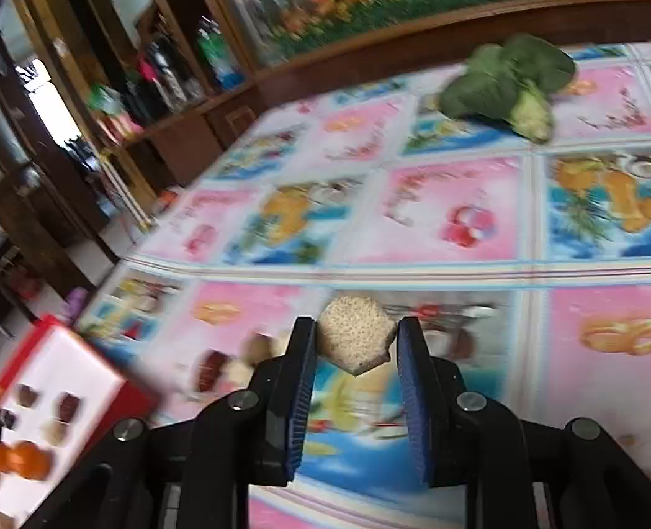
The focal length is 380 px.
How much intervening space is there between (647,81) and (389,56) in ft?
3.208

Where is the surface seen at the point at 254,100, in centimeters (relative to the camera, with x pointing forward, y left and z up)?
(140.7, 29.1, 64.7)

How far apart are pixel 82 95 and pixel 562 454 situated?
2.377 m

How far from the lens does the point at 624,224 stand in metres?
0.189

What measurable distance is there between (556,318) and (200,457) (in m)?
0.182

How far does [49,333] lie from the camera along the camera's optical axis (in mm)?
376

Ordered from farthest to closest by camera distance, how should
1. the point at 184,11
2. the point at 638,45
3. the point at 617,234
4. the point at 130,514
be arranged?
the point at 184,11
the point at 638,45
the point at 617,234
the point at 130,514

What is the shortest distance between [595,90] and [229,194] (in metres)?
0.449

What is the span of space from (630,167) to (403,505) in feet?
0.910

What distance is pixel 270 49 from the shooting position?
1309 millimetres

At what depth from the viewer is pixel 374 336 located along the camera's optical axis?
0.391ft

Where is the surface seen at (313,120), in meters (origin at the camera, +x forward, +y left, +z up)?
(0.530, 0.019, 0.209)

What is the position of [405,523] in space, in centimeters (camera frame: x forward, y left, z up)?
(13.7, -3.2, -11.5)

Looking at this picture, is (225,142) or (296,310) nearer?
(296,310)

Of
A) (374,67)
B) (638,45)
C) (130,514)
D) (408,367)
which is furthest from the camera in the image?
(374,67)

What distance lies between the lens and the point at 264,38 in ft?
4.249

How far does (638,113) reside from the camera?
25.1cm

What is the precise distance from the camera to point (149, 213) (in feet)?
6.831

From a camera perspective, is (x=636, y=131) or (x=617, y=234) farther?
(x=636, y=131)

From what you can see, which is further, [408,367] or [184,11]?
[184,11]

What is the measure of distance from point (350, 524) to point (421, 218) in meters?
0.216

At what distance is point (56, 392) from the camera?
0.293 meters

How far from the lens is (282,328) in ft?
0.854
